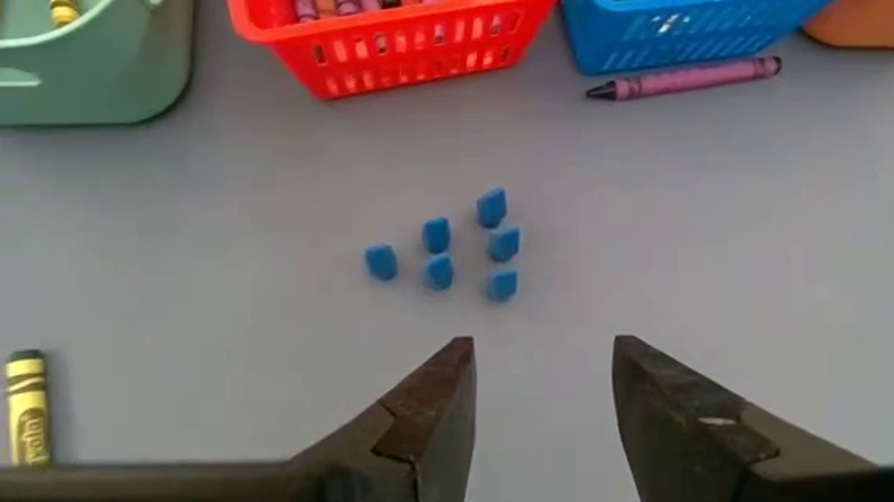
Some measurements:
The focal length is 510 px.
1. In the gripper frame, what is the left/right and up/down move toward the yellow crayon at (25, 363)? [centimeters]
17.1 cm left, then 3.1 cm down
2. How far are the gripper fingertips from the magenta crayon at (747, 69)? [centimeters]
19.0 cm
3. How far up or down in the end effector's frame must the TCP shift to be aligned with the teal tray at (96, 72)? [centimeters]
6.1 cm up
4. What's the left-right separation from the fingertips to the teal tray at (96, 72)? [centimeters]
14.1 cm left
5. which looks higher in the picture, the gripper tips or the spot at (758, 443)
the gripper tips
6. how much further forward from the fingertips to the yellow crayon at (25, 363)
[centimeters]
5.4 cm
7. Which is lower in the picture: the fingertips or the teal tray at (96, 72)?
the fingertips
